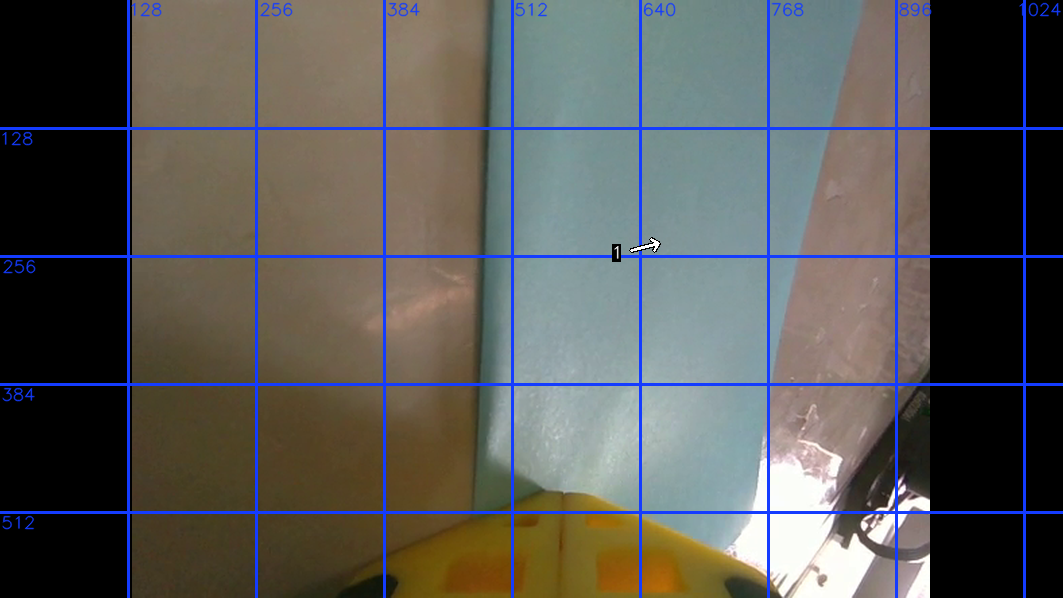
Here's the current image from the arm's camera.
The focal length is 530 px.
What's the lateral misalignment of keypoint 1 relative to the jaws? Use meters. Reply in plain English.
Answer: It comes to 0.016 m to the right.
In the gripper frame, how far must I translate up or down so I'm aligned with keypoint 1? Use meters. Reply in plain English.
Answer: A correction of 0.046 m up.
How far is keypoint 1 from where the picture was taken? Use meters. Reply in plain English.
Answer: Maybe 0.089 m.
